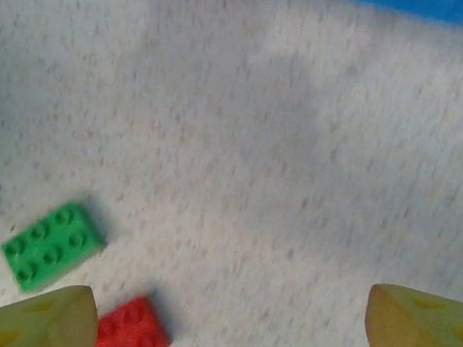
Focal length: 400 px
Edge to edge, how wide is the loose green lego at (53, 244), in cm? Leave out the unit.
3.3
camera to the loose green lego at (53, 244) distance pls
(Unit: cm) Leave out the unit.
22.2
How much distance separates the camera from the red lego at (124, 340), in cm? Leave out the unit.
20.6
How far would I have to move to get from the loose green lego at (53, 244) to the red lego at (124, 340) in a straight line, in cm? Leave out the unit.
6.7
